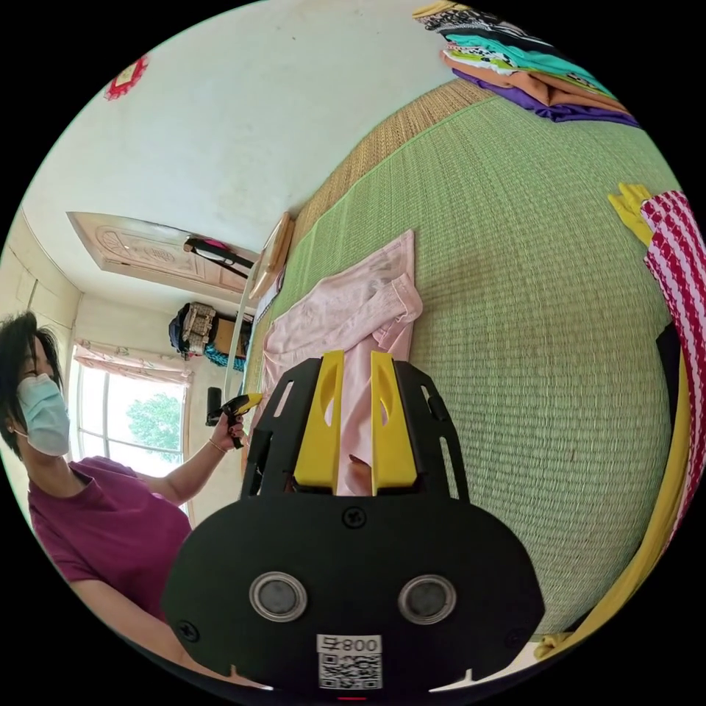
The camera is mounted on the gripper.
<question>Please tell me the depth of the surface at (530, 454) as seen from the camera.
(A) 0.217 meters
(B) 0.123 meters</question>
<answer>(B)</answer>
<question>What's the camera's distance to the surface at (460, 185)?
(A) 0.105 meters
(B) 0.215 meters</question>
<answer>(B)</answer>
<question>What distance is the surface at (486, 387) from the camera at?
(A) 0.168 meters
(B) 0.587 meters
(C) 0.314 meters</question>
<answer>(A)</answer>
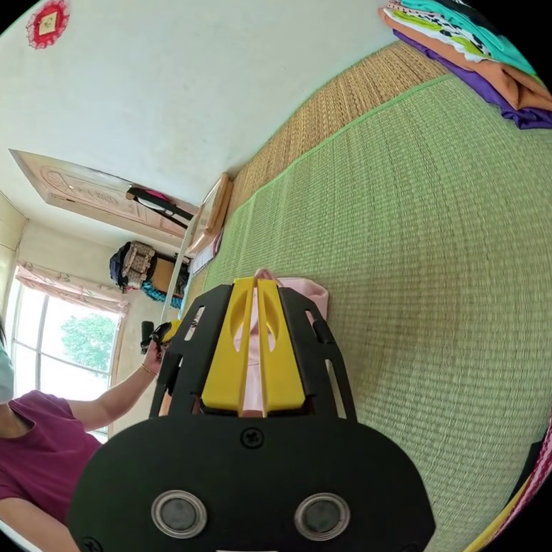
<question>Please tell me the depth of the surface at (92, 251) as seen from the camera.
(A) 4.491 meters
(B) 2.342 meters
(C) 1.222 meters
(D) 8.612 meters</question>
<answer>(B)</answer>
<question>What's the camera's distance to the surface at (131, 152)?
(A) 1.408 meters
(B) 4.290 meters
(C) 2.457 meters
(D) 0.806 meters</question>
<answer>(D)</answer>
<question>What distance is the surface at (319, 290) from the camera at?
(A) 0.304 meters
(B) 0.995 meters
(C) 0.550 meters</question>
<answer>(A)</answer>
